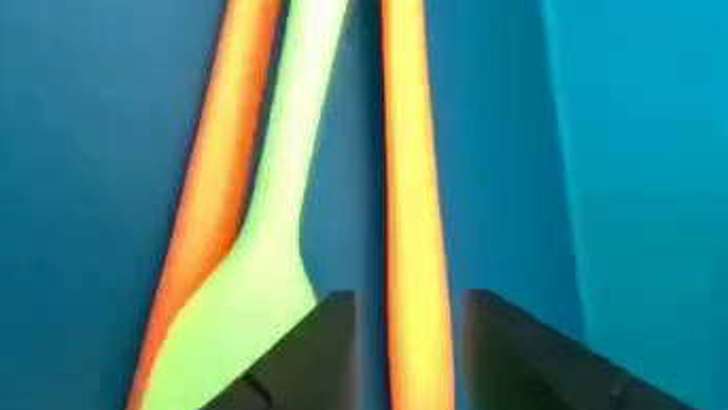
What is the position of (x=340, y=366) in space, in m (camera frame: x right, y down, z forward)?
(-0.003, 0.019, 0.079)

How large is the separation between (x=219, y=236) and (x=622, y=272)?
105 millimetres

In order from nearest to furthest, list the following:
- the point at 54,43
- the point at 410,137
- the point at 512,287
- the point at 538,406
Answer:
the point at 538,406 < the point at 54,43 < the point at 410,137 < the point at 512,287

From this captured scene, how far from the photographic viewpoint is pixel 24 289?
0.445 ft

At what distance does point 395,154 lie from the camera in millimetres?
156

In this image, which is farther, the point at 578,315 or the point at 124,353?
the point at 578,315

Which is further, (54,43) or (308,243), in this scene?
(308,243)

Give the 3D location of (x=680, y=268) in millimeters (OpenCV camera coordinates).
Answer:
(75, 15, 165)

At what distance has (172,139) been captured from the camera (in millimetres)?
145

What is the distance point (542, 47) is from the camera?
0.183m

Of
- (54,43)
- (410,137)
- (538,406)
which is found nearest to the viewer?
(538,406)

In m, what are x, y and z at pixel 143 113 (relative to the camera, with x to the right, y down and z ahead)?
(-0.047, -0.019, 0.143)

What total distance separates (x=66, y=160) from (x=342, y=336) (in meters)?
0.081

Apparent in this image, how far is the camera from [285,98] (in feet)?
0.467

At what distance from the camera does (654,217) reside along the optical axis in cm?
16.8

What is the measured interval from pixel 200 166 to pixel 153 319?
0.034 metres

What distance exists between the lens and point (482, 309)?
0.321ft

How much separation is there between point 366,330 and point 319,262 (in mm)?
20

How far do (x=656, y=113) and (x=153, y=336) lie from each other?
0.405ft

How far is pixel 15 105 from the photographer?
0.132m

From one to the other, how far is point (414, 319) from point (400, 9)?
70 mm

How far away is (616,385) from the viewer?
7.3 centimetres
